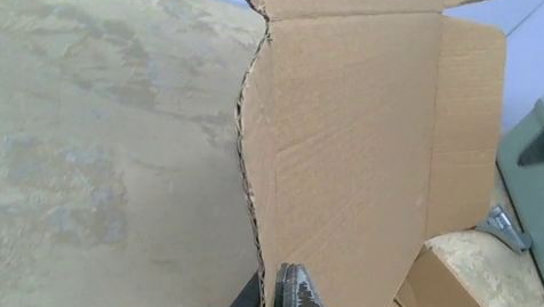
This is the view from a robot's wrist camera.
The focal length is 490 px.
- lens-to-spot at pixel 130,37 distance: 0.452 m
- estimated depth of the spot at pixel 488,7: 0.829 m
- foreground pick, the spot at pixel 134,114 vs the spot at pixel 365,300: The spot at pixel 365,300
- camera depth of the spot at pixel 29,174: 0.317 m
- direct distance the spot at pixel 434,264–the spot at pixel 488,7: 0.594 m
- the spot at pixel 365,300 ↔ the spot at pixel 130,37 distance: 0.321 m
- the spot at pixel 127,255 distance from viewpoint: 0.317 m
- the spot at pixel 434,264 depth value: 0.404 m
